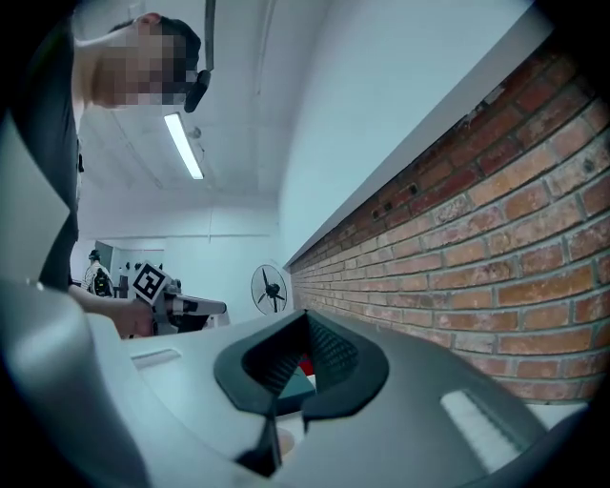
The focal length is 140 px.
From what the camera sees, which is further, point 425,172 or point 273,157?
point 273,157

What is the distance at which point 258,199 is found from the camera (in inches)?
121.44

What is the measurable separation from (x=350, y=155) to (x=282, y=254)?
85.61 inches

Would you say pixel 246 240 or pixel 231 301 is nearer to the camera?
pixel 231 301

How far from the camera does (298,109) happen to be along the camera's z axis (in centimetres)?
121.8

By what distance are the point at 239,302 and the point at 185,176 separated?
284.0cm

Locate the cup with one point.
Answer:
[283,445]

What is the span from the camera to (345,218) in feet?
2.65

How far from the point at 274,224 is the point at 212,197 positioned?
1.56m

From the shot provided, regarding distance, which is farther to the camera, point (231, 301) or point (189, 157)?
point (231, 301)

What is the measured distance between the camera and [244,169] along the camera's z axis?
93.81 inches

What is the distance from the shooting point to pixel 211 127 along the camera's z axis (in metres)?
1.47

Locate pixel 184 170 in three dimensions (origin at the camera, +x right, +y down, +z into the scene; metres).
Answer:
(-2.456, -1.437, 2.168)

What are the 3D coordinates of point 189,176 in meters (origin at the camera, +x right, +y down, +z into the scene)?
(-2.491, -1.375, 2.367)

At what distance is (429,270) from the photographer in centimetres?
34.9

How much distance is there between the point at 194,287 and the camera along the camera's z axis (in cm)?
225.3

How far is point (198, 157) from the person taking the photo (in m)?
1.84

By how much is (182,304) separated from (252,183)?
3066mm
